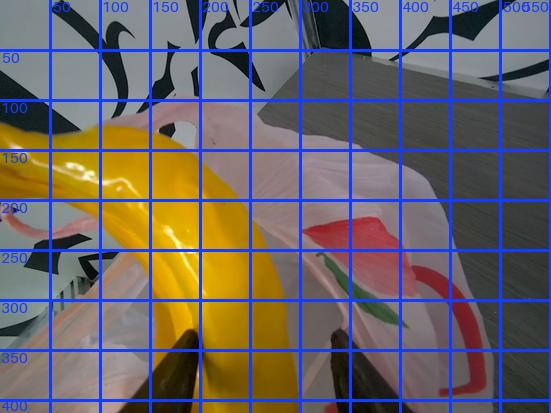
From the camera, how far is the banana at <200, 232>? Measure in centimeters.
7.4 cm

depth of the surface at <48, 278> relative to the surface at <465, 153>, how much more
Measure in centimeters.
15.3 cm

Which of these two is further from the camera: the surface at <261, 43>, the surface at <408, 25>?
The surface at <261, 43>

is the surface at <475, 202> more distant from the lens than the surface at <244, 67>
No

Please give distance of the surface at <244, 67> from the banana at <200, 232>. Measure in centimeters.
51.6 cm

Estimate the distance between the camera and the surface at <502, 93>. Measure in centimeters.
31.8 cm

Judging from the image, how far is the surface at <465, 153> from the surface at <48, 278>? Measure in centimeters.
75.4 cm

